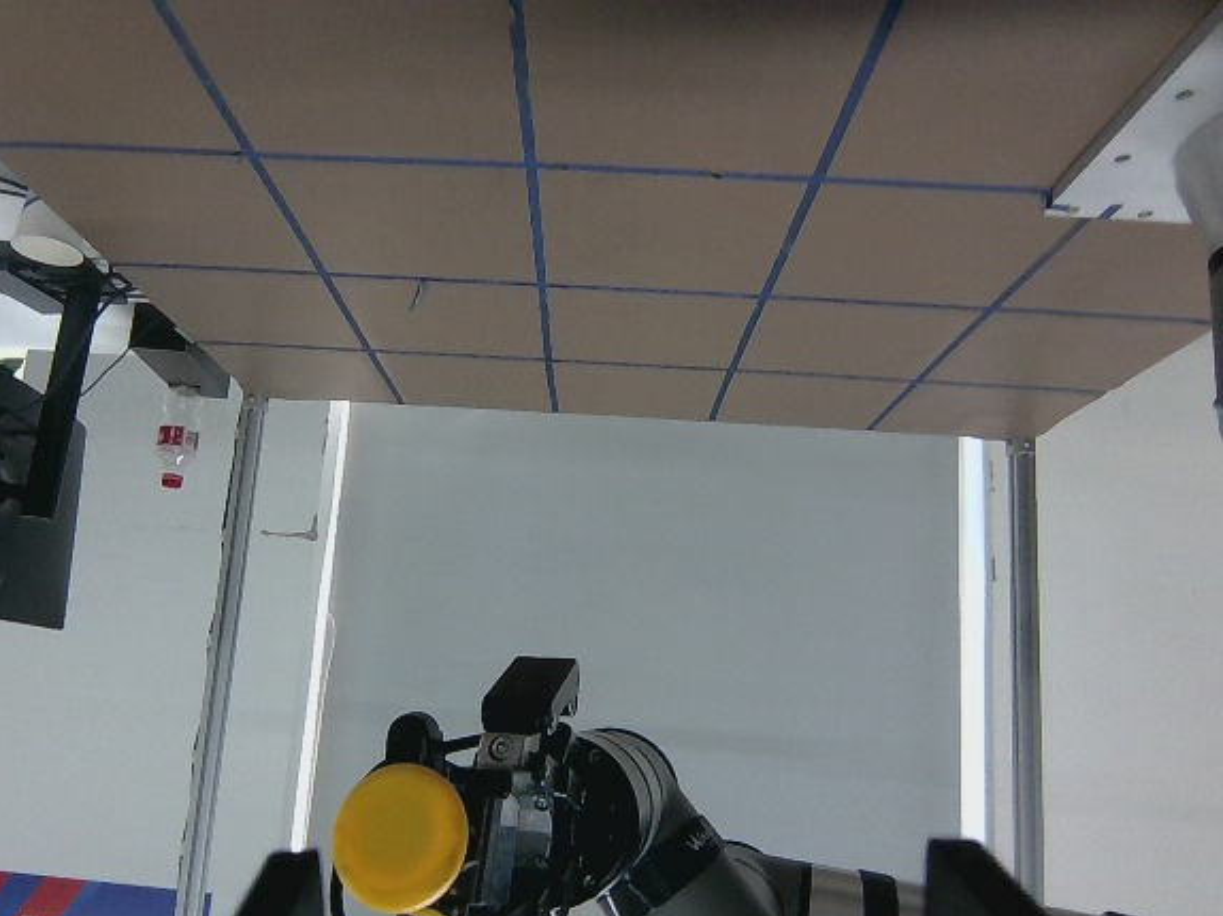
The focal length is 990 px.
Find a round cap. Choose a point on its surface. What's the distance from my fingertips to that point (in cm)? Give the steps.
Where the fingertips would meet: at (618, 868), depth ≈ 16.0 cm
Round cap: at (401, 829), depth ≈ 41.3 cm
Forward = object depth - fingertip depth = 41.3 - 16.0 = 25.3 cm
Right of the fingertips ≈ -7.2 cm
Down from the fingertips ≈ 7.5 cm
Total distance = sqrt(forward^2 + right^2 + down^2) = sqrt(25.3^2 + (-7.2)^2 + 7.5^2) = 27.4 cm
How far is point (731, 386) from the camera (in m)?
1.368
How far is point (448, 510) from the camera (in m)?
2.745
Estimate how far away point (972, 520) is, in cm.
263.7
